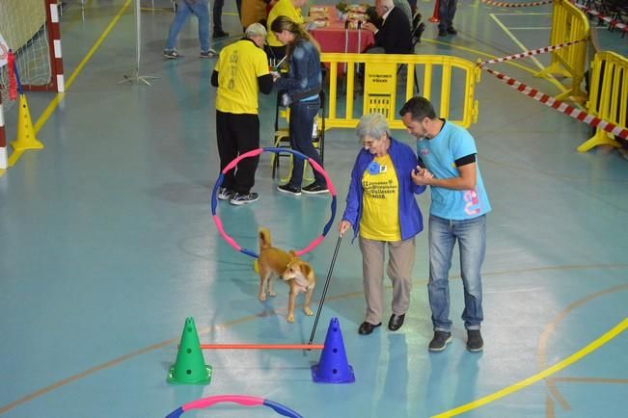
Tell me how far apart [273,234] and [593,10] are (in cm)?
1577

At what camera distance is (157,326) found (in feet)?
26.6

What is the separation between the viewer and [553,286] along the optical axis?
8977 millimetres

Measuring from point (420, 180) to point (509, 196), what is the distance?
4.26 meters

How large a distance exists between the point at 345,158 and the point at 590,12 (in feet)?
31.7

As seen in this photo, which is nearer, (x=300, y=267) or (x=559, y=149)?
(x=300, y=267)

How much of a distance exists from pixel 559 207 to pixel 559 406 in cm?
438

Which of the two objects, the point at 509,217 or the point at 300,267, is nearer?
the point at 300,267

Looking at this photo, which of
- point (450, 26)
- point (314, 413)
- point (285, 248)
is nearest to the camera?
point (314, 413)

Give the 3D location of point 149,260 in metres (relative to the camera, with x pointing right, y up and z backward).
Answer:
(-1.64, -0.51, -9.42)

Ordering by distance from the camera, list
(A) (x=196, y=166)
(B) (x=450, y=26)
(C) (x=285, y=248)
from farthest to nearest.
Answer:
(B) (x=450, y=26) → (A) (x=196, y=166) → (C) (x=285, y=248)

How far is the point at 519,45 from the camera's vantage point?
20297mm

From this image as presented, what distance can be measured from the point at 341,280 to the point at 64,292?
2.60 meters

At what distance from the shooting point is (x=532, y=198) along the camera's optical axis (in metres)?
11.3

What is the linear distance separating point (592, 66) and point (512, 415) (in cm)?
831

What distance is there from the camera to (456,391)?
721 cm

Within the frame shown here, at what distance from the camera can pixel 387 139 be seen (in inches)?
297

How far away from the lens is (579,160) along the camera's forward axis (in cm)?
1266

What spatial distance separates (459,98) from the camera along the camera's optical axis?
1579 cm

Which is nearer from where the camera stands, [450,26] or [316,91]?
[316,91]

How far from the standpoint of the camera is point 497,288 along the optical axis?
8922 millimetres

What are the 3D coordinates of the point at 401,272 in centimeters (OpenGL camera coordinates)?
(74, -53, -795)

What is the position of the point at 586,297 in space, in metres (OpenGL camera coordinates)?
(2.52, -0.82, -8.76)
